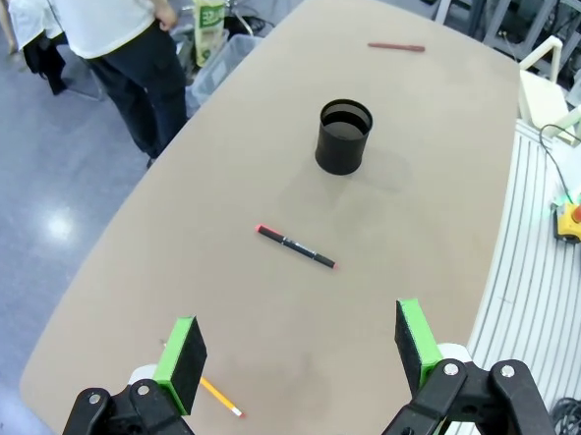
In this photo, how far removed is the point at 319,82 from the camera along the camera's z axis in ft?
2.281

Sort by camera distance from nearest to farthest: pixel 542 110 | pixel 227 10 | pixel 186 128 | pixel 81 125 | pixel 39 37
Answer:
1. pixel 186 128
2. pixel 542 110
3. pixel 39 37
4. pixel 81 125
5. pixel 227 10

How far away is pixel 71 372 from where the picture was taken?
44.8cm

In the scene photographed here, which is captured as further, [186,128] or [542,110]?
[542,110]

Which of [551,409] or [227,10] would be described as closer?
[551,409]

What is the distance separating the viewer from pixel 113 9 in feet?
2.721

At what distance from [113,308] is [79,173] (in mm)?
1543

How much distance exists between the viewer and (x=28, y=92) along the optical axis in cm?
201.1

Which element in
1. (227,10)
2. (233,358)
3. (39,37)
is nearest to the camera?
(233,358)

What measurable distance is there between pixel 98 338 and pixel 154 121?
3.909 feet

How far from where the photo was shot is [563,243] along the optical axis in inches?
27.10

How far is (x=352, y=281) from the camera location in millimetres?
522

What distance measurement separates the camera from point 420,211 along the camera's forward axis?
1.878 feet

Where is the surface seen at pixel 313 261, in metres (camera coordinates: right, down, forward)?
(0.034, 0.067, 0.534)

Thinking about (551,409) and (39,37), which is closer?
(551,409)

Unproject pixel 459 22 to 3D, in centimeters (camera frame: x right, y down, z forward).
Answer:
(132.4, -154.5, 229.6)

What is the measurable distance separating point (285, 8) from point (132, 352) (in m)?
2.596

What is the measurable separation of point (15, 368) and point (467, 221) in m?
1.933

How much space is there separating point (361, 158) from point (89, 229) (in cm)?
148.8

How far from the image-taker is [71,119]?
6.149 feet

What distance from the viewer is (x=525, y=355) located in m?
0.583

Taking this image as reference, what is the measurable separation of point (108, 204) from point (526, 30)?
2928 mm

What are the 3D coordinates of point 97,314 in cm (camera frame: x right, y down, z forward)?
(-30.4, 15.2, 49.2)
